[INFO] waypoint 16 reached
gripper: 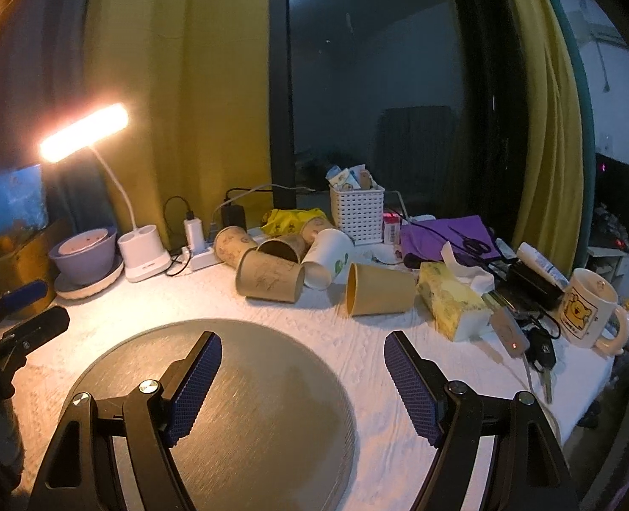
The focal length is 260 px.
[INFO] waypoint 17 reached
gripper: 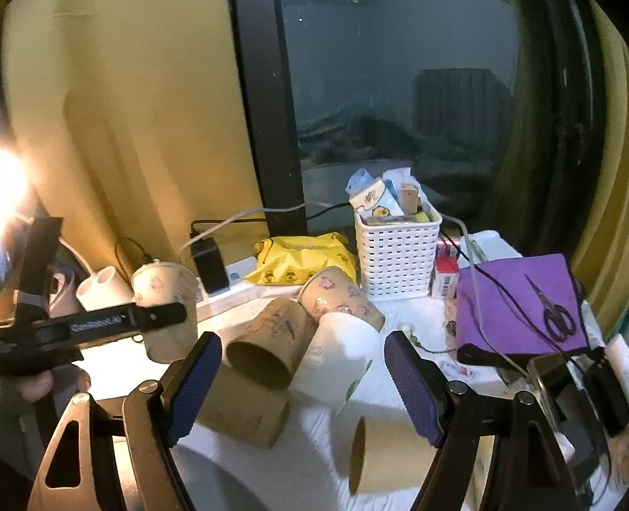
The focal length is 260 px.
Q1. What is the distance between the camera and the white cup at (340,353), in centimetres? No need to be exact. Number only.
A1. 21

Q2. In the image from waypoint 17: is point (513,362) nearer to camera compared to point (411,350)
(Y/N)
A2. N

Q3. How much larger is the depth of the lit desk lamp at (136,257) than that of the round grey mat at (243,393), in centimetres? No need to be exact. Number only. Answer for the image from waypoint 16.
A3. 22

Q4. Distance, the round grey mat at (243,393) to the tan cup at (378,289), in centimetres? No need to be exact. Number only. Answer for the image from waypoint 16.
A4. 19

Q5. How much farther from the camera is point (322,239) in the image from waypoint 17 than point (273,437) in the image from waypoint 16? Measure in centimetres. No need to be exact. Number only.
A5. 20

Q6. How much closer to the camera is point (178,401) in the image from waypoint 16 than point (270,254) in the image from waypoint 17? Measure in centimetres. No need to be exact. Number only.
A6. 28

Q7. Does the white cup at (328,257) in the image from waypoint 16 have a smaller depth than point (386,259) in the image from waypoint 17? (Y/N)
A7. N

